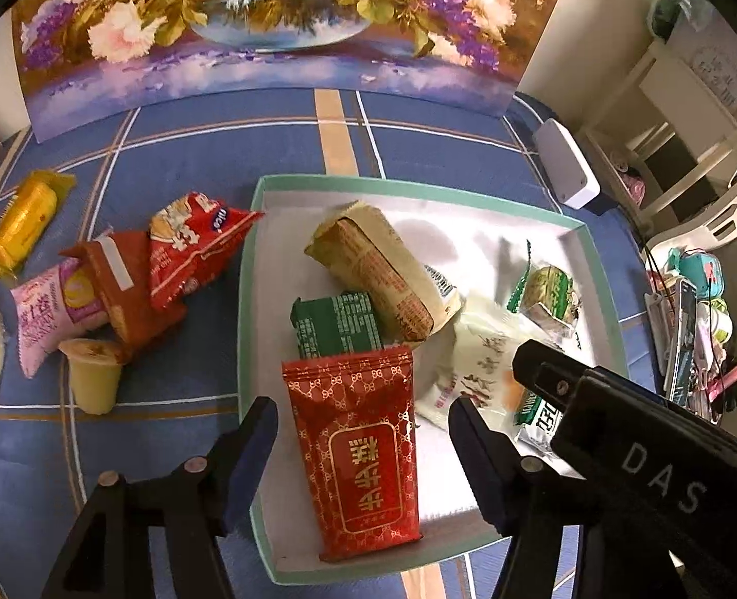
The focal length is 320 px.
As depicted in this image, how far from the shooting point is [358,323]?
0.161m

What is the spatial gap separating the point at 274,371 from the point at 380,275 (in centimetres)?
7.8

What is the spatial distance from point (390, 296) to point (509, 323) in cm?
10.0

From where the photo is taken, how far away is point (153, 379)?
0.149 metres

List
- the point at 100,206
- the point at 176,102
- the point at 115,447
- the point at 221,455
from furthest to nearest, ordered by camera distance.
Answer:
1. the point at 176,102
2. the point at 100,206
3. the point at 115,447
4. the point at 221,455

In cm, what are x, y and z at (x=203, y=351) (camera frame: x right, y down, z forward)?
(-9.6, 2.9, 16.3)

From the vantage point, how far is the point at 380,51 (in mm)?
251

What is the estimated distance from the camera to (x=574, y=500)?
0.183ft

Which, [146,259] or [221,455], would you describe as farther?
[146,259]

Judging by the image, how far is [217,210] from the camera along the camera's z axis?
0.473ft

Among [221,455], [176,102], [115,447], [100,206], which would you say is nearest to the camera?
[221,455]

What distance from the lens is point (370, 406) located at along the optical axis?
13.8 cm

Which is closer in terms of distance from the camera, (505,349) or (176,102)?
(505,349)

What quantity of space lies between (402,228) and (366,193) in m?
0.036

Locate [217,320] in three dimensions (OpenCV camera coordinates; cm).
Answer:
(-8.9, 1.1, 17.2)

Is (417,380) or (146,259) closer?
(146,259)

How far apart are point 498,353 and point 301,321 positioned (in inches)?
4.73

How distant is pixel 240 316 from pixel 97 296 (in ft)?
0.300

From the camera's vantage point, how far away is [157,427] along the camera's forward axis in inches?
5.52

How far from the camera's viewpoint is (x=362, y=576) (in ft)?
0.367

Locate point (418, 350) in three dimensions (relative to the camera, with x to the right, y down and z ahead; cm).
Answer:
(3.1, 3.1, 19.2)

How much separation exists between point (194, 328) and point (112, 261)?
6.4 centimetres

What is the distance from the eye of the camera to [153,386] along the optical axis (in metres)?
0.148
